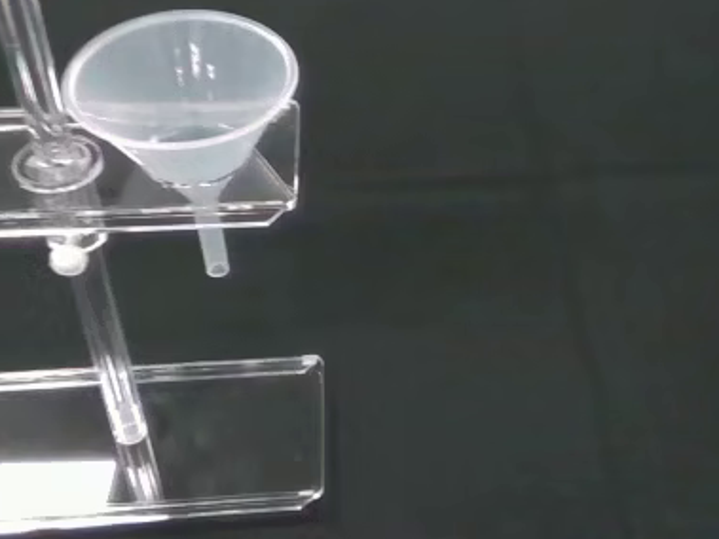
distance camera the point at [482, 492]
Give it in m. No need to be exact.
The point at [482, 492] sits about 0.59 m away.
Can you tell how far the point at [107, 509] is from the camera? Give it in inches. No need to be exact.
Depth: 23 in.
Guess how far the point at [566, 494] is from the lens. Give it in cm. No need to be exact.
58 cm or so.
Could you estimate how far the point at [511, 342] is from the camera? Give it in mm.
Estimated at 664 mm.
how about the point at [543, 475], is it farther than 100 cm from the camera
no
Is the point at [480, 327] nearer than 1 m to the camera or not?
yes
